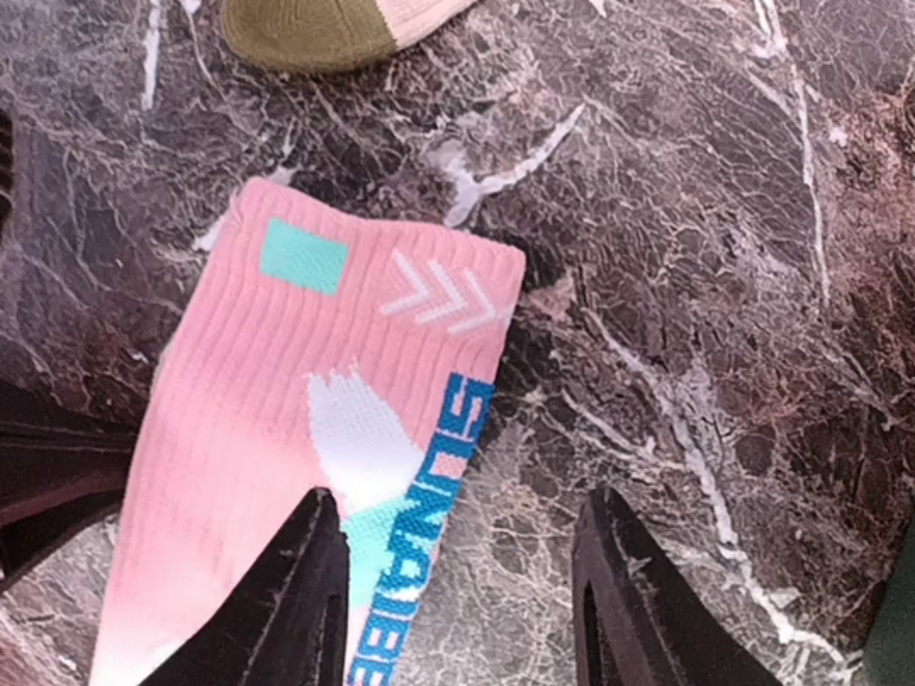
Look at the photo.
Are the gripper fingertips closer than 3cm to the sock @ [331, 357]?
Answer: no
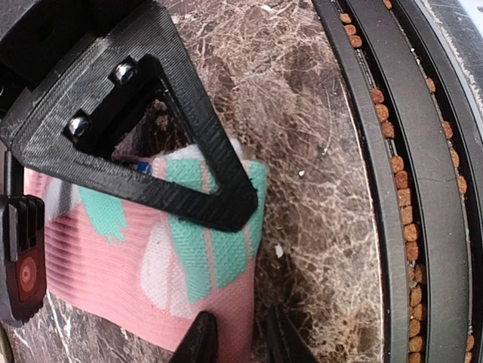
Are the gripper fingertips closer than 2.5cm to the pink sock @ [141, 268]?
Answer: no
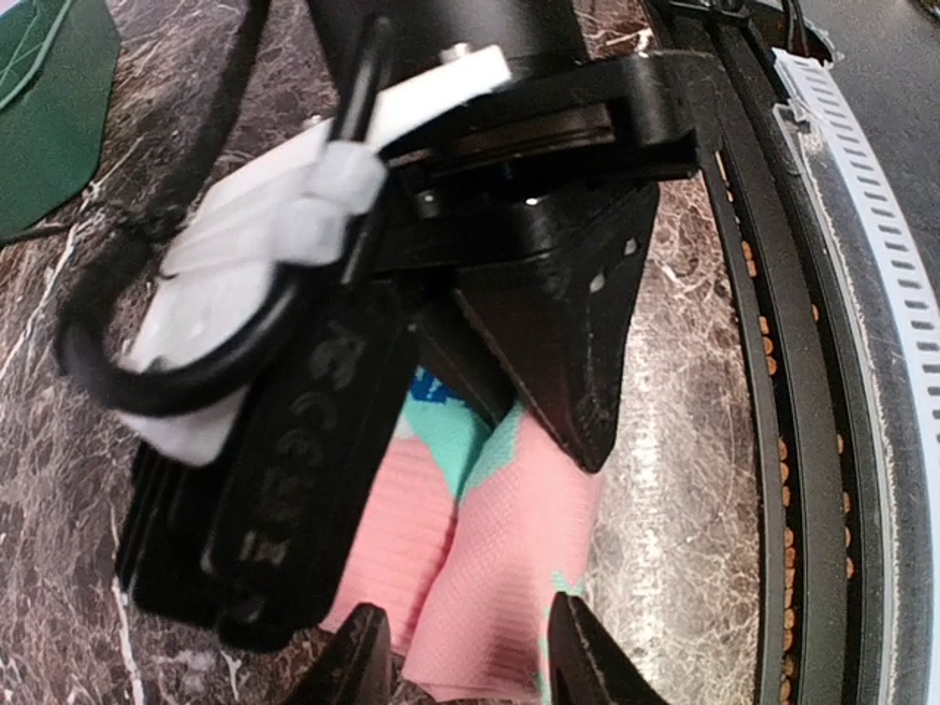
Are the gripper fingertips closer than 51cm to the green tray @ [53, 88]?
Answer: yes
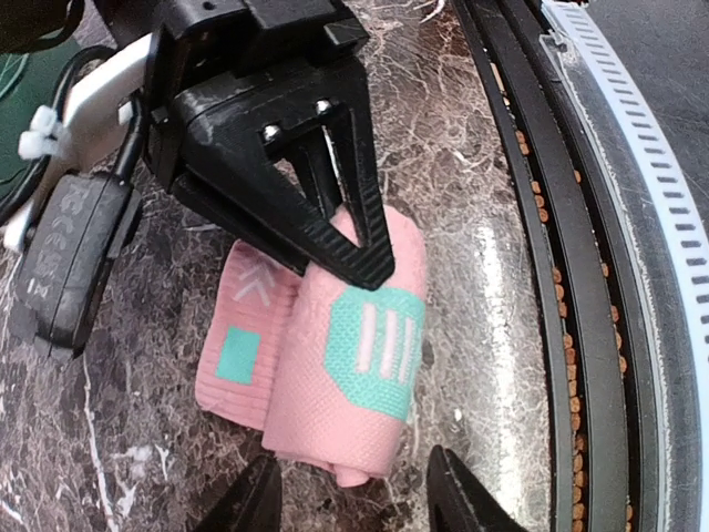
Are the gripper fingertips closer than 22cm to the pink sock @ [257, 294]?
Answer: yes
